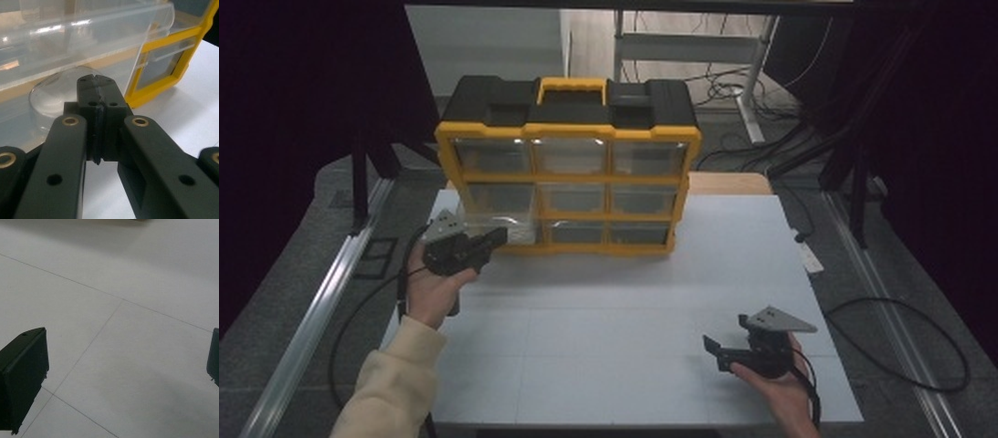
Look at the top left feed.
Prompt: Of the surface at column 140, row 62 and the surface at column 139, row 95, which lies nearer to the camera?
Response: surface at column 140, row 62

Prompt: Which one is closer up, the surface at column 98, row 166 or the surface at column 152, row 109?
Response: surface at column 98, row 166

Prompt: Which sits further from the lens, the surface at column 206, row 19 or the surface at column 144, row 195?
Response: surface at column 206, row 19

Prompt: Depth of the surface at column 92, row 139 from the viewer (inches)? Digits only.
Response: 3.8

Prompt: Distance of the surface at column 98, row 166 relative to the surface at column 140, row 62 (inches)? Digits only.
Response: 5.8

